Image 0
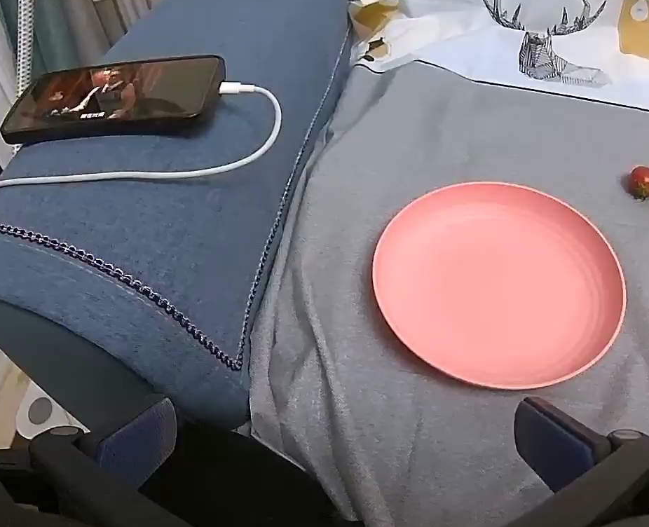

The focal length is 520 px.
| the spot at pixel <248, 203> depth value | 14.1 in. |
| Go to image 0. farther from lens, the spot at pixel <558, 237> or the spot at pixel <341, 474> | The spot at pixel <558, 237>. |
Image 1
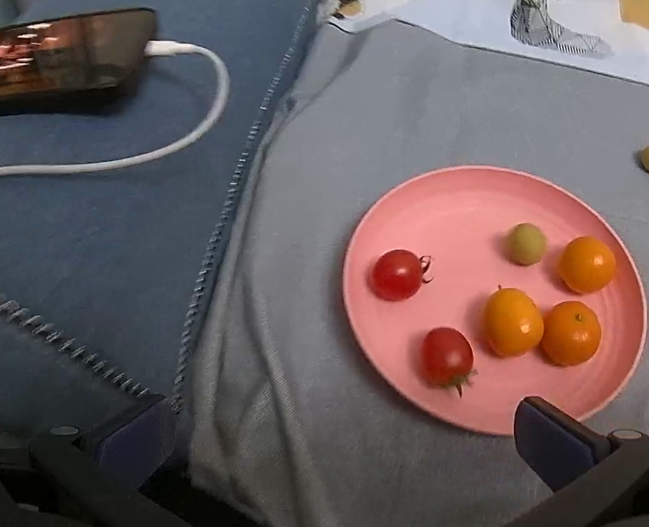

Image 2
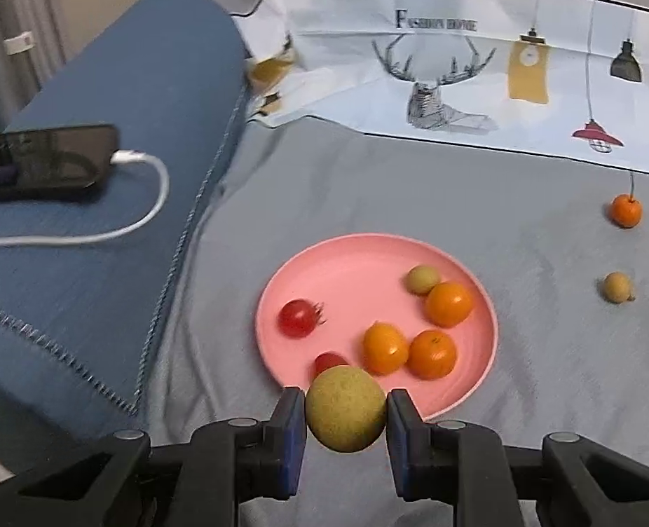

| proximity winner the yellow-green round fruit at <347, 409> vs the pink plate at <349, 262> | The yellow-green round fruit. |
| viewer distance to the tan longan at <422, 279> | 17.9 in. |
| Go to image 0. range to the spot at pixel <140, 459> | 4.6 in. |
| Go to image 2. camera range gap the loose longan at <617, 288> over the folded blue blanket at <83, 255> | 5.0 in. |
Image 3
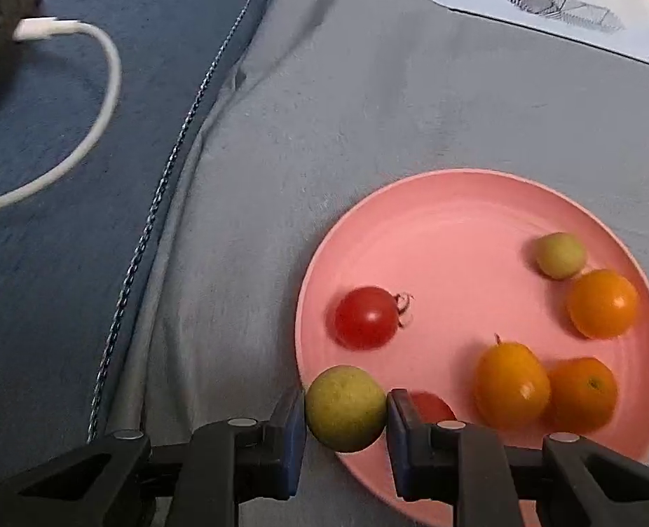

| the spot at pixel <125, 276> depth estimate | 9.2 in. |
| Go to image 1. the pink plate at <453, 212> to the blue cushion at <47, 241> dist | 10.3 in. |
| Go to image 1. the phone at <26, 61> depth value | 9.0 in. |
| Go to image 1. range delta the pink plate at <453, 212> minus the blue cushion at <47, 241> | 6.3 in. |
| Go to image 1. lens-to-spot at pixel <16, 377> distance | 6.7 in. |
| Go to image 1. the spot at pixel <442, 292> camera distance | 12.8 in. |
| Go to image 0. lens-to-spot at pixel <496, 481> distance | 11.9 in. |
